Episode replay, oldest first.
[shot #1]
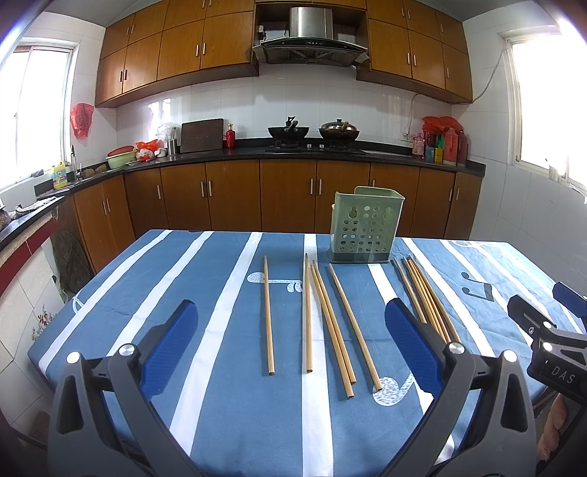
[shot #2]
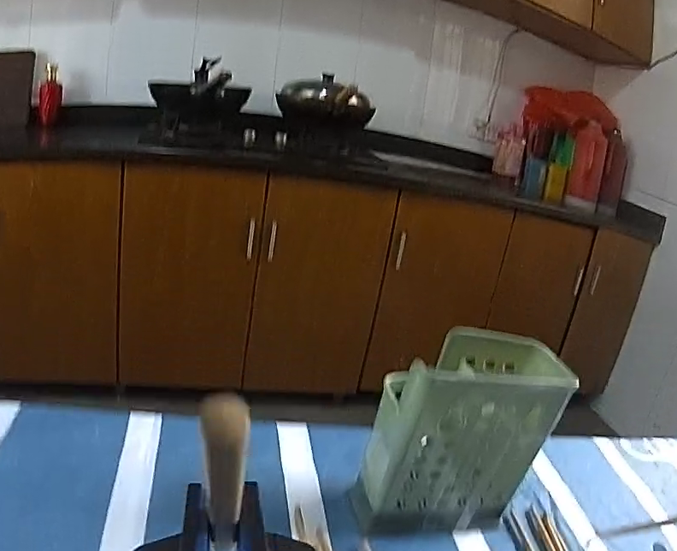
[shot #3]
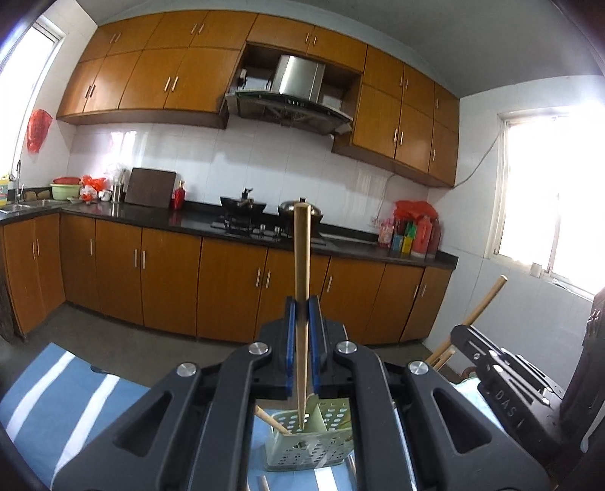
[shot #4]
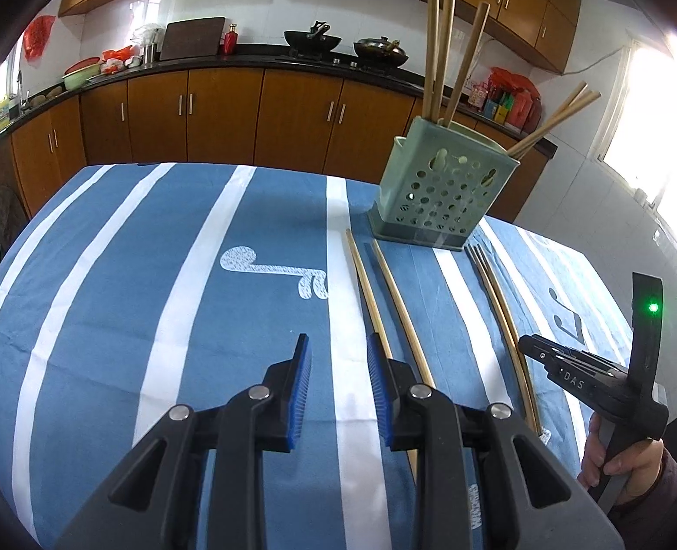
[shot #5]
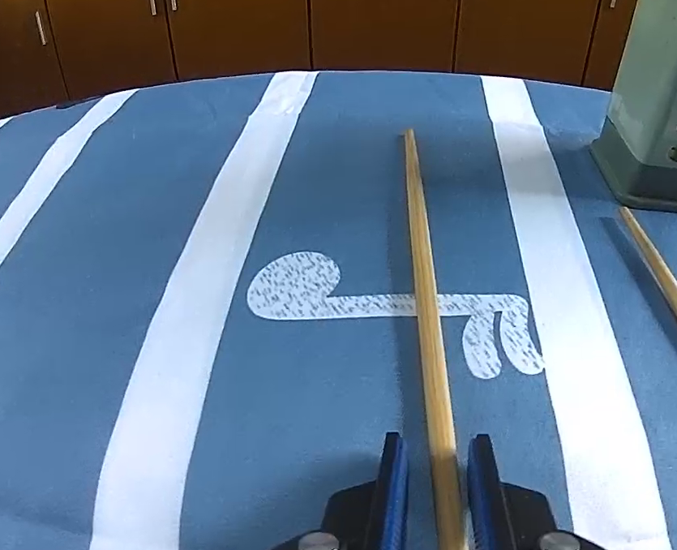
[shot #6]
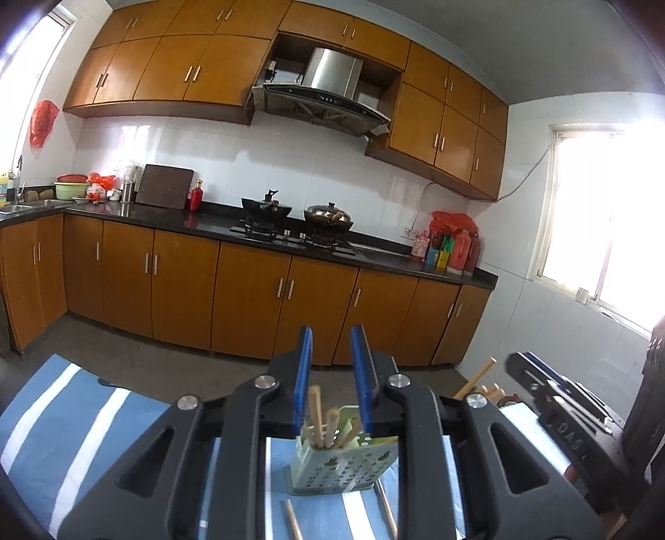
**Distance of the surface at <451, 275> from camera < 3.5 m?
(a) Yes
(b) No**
(a) Yes

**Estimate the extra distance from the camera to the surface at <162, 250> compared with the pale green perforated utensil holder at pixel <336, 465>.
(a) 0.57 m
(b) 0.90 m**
(b) 0.90 m

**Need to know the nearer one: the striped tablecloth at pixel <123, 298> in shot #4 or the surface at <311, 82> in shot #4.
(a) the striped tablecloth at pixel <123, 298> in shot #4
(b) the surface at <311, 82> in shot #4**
(a) the striped tablecloth at pixel <123, 298> in shot #4

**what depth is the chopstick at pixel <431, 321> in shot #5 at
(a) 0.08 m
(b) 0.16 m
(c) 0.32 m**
(b) 0.16 m

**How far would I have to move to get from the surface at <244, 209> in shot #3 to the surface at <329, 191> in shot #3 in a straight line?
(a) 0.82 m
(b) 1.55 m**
(a) 0.82 m

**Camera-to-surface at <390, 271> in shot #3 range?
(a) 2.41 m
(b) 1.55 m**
(b) 1.55 m

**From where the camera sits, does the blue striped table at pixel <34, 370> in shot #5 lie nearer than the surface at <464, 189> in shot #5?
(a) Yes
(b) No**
(a) Yes

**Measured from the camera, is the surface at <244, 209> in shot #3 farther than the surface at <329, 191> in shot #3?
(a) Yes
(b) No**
(b) No

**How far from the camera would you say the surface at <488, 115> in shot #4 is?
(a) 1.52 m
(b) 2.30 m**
(a) 1.52 m

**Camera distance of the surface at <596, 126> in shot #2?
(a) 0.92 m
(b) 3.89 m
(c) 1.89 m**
(c) 1.89 m

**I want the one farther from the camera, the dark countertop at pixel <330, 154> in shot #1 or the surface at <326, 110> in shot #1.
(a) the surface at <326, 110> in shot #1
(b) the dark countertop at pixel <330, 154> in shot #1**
(a) the surface at <326, 110> in shot #1

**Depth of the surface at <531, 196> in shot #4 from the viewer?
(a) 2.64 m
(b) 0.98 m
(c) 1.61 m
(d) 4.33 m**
(c) 1.61 m

